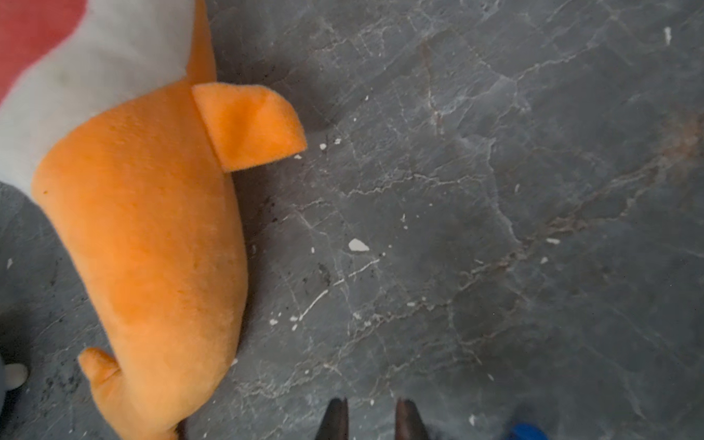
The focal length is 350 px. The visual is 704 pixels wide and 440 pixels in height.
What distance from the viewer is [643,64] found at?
117 mm

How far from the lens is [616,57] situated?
0.394ft

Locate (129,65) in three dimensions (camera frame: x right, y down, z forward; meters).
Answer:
(-0.073, -0.048, 0.120)

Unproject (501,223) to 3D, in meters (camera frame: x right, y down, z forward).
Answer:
(0.057, 0.001, 0.129)

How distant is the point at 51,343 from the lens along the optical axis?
0.699 ft

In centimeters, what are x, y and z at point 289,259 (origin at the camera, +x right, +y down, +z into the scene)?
(-2.8, 1.7, 16.1)

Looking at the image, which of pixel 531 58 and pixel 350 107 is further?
pixel 350 107

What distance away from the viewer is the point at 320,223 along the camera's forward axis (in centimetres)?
15.7

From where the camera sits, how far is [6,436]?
217mm

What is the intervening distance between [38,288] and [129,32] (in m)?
0.181

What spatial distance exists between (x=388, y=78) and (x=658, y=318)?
5.15 inches

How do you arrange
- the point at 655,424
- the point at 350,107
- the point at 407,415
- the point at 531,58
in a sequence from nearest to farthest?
the point at 407,415
the point at 655,424
the point at 531,58
the point at 350,107

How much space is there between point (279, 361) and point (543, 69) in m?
0.157

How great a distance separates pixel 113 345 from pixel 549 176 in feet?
0.558

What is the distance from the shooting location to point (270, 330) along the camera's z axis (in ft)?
0.525

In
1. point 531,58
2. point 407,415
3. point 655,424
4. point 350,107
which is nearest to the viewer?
point 407,415

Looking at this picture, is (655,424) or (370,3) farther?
(370,3)

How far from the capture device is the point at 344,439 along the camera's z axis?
78 mm

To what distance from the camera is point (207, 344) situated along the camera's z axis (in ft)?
0.440

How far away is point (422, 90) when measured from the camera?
0.482ft

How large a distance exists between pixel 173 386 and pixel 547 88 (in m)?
0.176

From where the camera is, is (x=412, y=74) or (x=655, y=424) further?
(x=412, y=74)

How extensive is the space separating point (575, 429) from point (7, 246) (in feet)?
1.066
